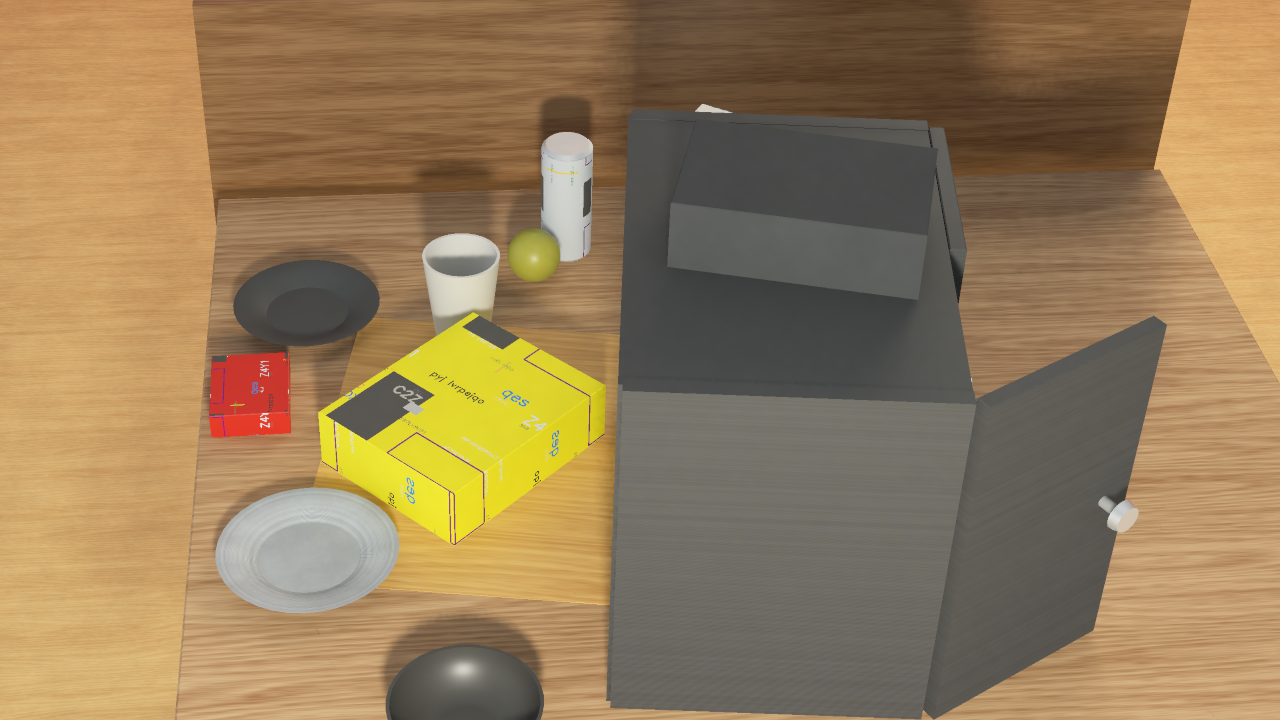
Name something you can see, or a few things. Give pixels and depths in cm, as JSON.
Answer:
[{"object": "ball", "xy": [534, 255], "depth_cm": 213.9}, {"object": "can", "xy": [567, 193], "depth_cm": 214.8}]

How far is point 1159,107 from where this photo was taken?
2.391 meters

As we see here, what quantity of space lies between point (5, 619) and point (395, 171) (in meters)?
0.969

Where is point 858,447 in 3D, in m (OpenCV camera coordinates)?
(0.161, 0.065, 1.534)

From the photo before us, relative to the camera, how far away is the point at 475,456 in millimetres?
1859

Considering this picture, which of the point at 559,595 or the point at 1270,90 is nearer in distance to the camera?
the point at 559,595

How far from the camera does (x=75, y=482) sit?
120.85 inches

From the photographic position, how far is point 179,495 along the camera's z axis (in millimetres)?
3055

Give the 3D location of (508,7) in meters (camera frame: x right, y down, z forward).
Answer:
(-0.140, -0.376, 2.218)

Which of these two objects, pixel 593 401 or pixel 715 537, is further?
pixel 593 401

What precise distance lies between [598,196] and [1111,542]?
797 mm

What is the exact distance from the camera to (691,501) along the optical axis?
1.570 m

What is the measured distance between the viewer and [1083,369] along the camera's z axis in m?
1.555

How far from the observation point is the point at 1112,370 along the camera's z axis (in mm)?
1581

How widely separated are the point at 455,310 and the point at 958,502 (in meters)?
0.651

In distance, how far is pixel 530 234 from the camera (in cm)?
214.9

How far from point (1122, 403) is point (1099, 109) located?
0.844m

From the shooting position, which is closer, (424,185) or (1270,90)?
(424,185)
